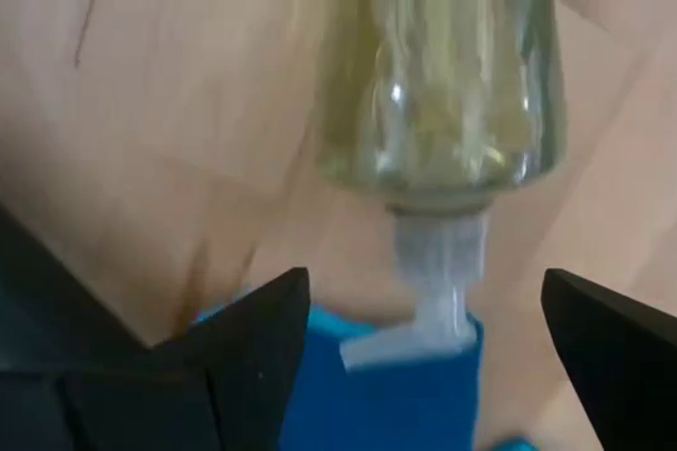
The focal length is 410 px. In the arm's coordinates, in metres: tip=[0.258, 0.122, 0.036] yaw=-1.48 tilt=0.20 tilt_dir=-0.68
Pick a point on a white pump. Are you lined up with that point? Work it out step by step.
White pump: pixel (424, 312)
Going straight down, the gripper lands at: (397, 254)
Error right in the image ≈ 0.011 m
Error up in the image ≈ -0.024 m
Image right, in the arm's axes = (cos(yaw), sin(yaw)) = (cos(-1.48), sin(-1.48)) = (0.091, -0.996)
Image up, in the arm's axes = (-sin(yaw), cos(yaw)) = (0.996, 0.091)
Move = error right × image right + error up × image up = 0.011 × (0.091, -0.996) + (-0.024) × (0.996, 0.091) = (-0.023, -0.013) m
New position = tip + move = (0.258, 0.122) + (-0.023, -0.013) = (0.235, 0.109) m
Length of the move = √((-0.023)² + (-0.013)²) = 0.026 m
Lined up (within 0.02 m)? 0.026 ≥ 0.02, so no
